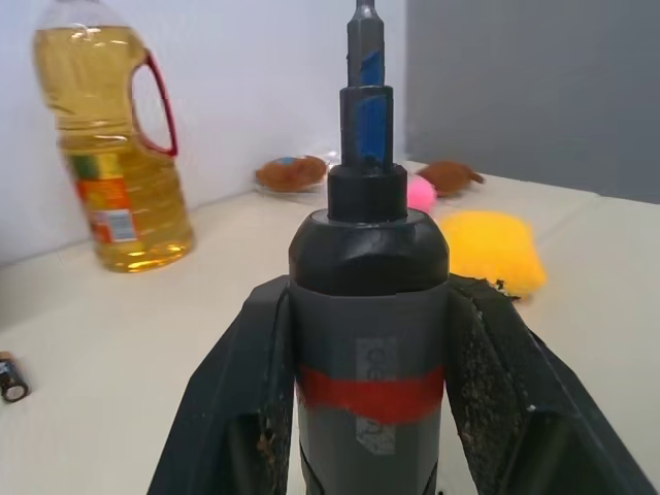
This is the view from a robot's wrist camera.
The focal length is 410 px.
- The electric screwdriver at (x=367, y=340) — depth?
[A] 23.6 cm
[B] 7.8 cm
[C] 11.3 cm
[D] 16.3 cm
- [B] 7.8 cm
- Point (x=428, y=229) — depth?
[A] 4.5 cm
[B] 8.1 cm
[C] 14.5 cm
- [B] 8.1 cm
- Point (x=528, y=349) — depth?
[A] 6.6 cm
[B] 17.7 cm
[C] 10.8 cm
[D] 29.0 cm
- [A] 6.6 cm
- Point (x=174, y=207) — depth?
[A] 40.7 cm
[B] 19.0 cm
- [A] 40.7 cm
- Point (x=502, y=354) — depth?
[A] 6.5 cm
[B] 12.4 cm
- [A] 6.5 cm
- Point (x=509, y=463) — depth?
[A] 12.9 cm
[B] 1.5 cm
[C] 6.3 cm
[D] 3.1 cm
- [C] 6.3 cm
